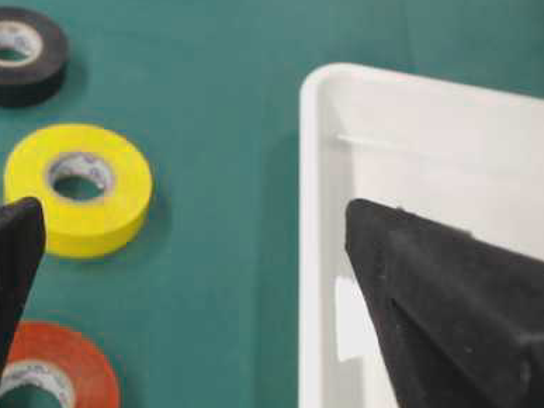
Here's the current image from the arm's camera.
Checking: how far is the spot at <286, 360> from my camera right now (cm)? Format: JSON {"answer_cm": 43.9}
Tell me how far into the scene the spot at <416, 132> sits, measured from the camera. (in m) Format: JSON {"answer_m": 0.546}
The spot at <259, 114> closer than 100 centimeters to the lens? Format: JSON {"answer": true}
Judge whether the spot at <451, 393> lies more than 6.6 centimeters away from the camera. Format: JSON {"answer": true}
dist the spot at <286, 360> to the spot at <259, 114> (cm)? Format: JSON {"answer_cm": 16.7}
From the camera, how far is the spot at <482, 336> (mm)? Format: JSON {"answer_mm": 98}
